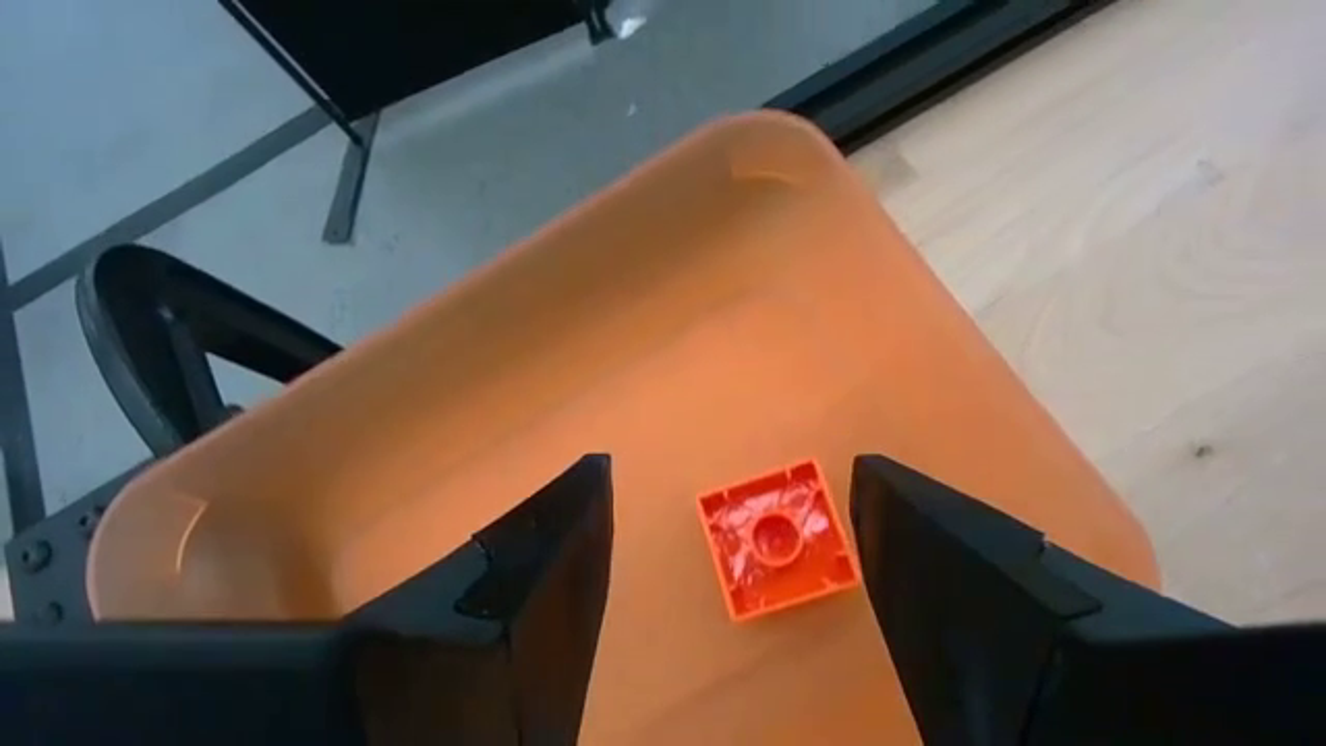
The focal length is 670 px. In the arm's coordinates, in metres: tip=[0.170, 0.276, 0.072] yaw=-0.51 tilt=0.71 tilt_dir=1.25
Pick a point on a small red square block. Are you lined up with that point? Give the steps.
Small red square block: pixel (773, 541)
Where the gripper would land if it went straight down: (752, 543)
Offset right in the picture ≈ 0.005 m
Offset up in the picture ≈ 0.001 m
Picture right, in the arm's axes = (cos(yaw), sin(yaw)) = (cos(-0.51), sin(-0.51)) = (0.873, -0.488)
Picture up, in the arm's axes = (-sin(yaw), cos(yaw)) = (0.488, 0.873)
Move = offset right · picture right + offset up · picture up = 0.005 · (0.873, -0.488) + 0.001 · (0.488, 0.873) = (0.005, -0.002) m
New position = tip + move = (0.170, 0.276) + (0.005, -0.002) = (0.175, 0.274) m
Length of the move = √(0.005² + (-0.002)²) = 0.005 m
Lined up (within 0.02 m)? 0.005 < 0.02, so yes
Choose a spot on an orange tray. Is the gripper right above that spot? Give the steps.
Orange tray: pixel (620, 270)
Where the gripper would land if it went straight down: (752, 543)
Offset right in the picture ≈ -0.031 m
Offset up in the picture ≈ 0.070 m
Picture right, in the arm's axes = (cos(yaw), sin(yaw)) = (cos(-0.51), sin(-0.51)) = (0.873, -0.488)
Picture up, in the arm's axes = (-sin(yaw), cos(yaw)) = (0.488, 0.873)
Move = offset right · picture right + offset up · picture up = -0.031 · (0.873, -0.488) + 0.070 · (0.488, 0.873) = (0.007, 0.076) m
New position = tip + move = (0.170, 0.276) + (0.007, 0.076) = (0.177, 0.352) m
Length of the move = √(0.007² + 0.076²) = 0.076 m
Lined up (within 0.02 m)? 0.076 ≥ 0.02, so no
